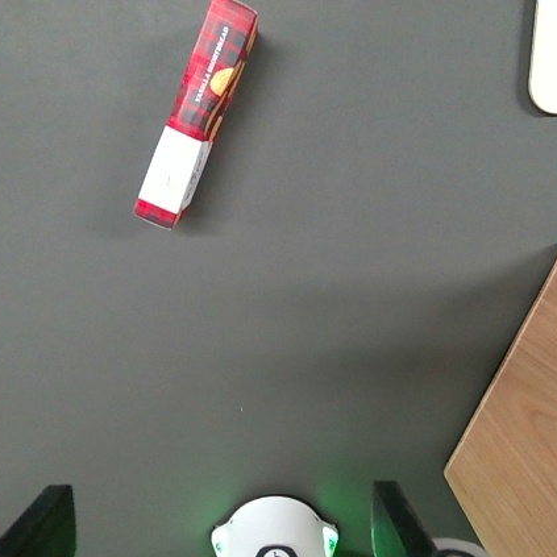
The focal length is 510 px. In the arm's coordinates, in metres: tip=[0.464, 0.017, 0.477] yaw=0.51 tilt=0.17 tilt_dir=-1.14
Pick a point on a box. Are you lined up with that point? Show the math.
Box: at (229, 29)
Where the gripper would land: (250, 236)
Offset right in the picture: about -0.013 m
Offset up in the picture: about 0.201 m
Picture right, in the arm's axes = (cos(yaw), sin(yaw)) = (cos(0.51), sin(0.51)) = (0.873, 0.488)
Picture up, in the arm's axes = (-sin(yaw), cos(yaw)) = (-0.488, 0.873)
Move = offset right * picture right + offset up * picture up = -0.013 * (0.873, 0.488) + 0.201 * (-0.488, 0.873) = (-0.109, 0.169) m
New position = tip + move = (0.464, 0.017) + (-0.109, 0.169) = (0.355, 0.186) m
Distance to move = sqrt((-0.109)^2 + 0.169^2) = 0.201 m
Lined up (within 0.02 m)? 0.201 >= 0.02, so no
